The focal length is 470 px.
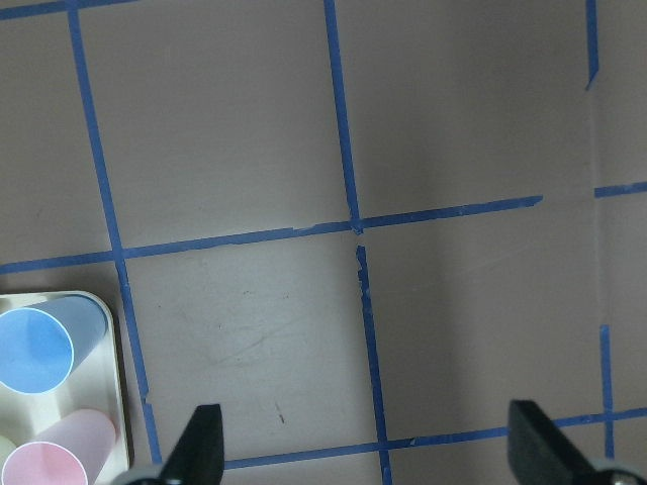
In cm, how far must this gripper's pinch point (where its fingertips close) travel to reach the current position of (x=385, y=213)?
31.9

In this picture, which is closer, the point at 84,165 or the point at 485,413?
the point at 84,165

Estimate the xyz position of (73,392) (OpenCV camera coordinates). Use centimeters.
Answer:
(-26.2, 15.4, 48.5)

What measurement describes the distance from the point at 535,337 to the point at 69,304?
0.458 m

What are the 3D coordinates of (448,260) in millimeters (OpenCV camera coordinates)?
(122, 16, 470)

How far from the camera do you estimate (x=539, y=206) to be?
1.522ft

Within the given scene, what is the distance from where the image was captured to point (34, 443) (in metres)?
0.409

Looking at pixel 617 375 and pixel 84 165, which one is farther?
pixel 617 375

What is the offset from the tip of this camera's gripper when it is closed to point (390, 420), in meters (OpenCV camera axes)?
(0.055, 0.128, 0.333)

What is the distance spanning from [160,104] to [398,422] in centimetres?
40.1

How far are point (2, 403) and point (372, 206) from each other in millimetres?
435

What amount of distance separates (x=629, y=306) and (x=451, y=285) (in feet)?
0.609

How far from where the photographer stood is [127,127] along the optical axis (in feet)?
1.475

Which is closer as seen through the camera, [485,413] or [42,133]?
[42,133]

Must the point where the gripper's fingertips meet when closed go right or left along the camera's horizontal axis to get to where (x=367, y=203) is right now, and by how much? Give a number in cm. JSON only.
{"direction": "right", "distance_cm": 2.8}

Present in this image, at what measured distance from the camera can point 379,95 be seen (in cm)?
44.8

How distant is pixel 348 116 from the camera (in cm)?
45.0

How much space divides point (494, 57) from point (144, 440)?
524 millimetres

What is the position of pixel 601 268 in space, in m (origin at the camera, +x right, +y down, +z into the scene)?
(0.278, 0.024, 0.473)

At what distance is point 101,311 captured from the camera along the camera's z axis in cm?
46.9

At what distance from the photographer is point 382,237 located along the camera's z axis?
46.7cm

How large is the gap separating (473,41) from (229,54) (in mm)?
230

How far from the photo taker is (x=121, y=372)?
485 mm

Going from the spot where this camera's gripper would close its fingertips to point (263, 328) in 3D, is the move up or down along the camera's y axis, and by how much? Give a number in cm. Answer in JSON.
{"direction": "down", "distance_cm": 2.9}

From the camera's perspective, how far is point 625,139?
17.95 inches
